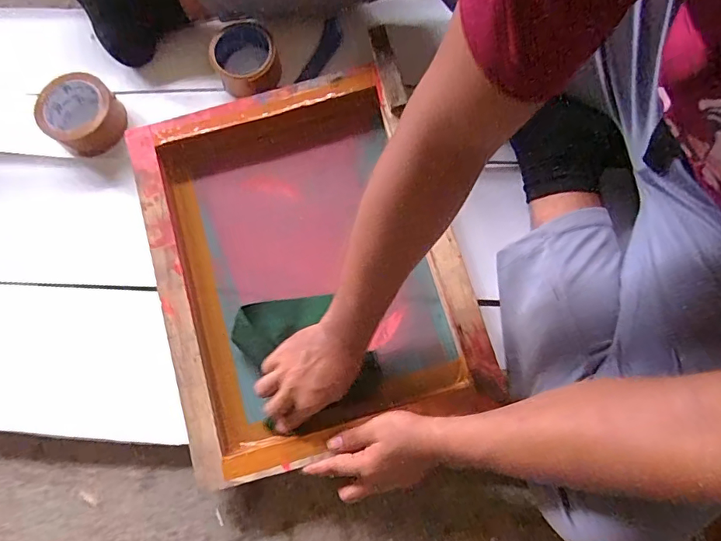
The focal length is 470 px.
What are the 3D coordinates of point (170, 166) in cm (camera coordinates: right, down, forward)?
(-24.7, -13.5, 61.6)

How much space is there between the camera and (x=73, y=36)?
0.707 meters

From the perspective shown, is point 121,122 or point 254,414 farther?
point 121,122

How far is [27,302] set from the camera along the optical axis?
0.623 meters

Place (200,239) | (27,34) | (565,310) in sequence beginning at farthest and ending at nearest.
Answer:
1. (27,34)
2. (200,239)
3. (565,310)

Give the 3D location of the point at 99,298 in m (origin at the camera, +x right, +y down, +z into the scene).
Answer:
(-0.342, 0.036, 0.620)

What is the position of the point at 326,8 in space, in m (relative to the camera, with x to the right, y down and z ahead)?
(-0.045, -0.346, 0.627)

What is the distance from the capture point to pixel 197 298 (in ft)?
1.962

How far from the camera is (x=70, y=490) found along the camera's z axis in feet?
1.950

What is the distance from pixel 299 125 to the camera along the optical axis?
63.1cm

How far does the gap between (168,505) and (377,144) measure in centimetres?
53.4

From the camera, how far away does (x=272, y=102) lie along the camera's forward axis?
0.620 metres

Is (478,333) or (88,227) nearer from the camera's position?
(478,333)

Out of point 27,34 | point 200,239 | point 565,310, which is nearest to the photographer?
point 565,310

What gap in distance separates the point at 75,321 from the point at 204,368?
0.192 metres

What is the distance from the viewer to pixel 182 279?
59.4 cm

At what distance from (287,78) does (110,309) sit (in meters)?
0.400

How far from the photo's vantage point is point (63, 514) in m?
0.588

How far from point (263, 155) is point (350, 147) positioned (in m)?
0.118

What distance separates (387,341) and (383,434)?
134mm

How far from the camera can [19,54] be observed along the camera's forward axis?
693 millimetres

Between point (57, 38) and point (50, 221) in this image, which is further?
point (57, 38)

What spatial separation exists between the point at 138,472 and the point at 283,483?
0.182 metres
